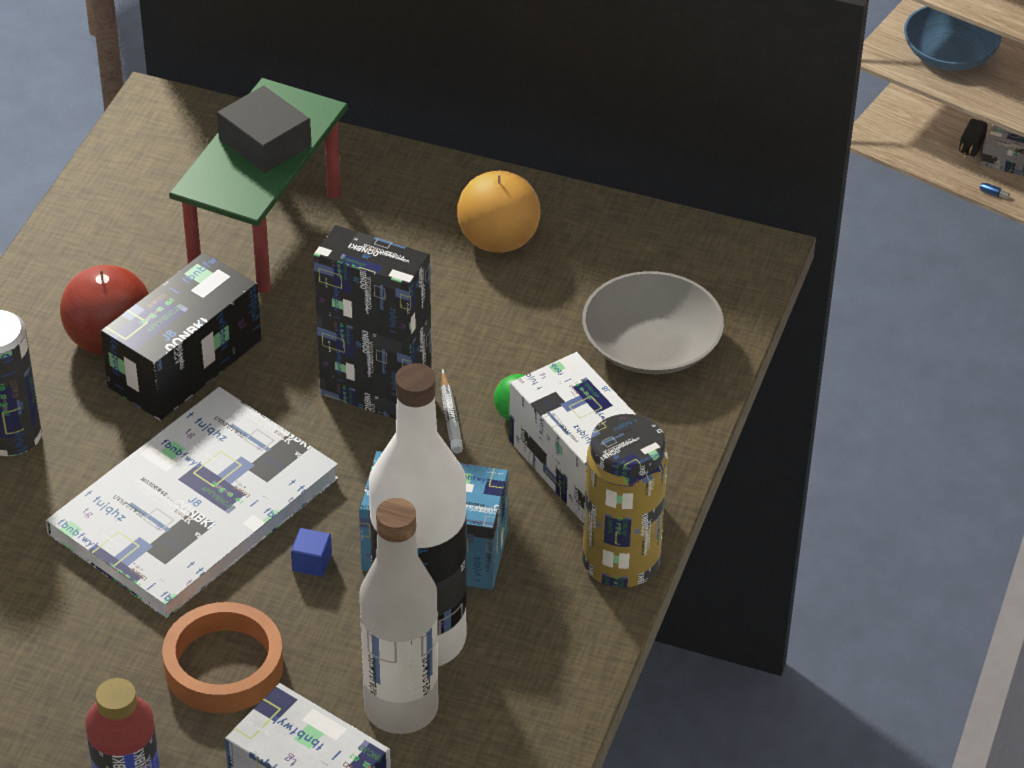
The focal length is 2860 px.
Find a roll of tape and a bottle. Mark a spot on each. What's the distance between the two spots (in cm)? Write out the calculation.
Roll of tape: at (230, 692), depth ≈ 228.5 cm
Bottle: at (399, 627), depth ≈ 219.4 cm
Offset across the image ≈ 15.1 cm
Depth offset = 228.5 - 219.4 = 9.1 cm
Distance = √(offset across the image² + depth offset²) = √(15.1² + 9.1²) = 17.6 cm
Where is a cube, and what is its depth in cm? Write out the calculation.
Pixel: (311, 552)
Edges: (307, 573), (315, 531)
Apparent span = √((315 - 307)² + (573 - 531)²) = 43 px
Physical span ≈ 3.6 cm
Distance from the camera = focal length · physical span / apparent span = 2860 · 3.6 / 43 = 239.4 cm
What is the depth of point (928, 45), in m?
3.806
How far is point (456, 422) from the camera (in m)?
2.519
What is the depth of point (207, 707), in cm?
229.7
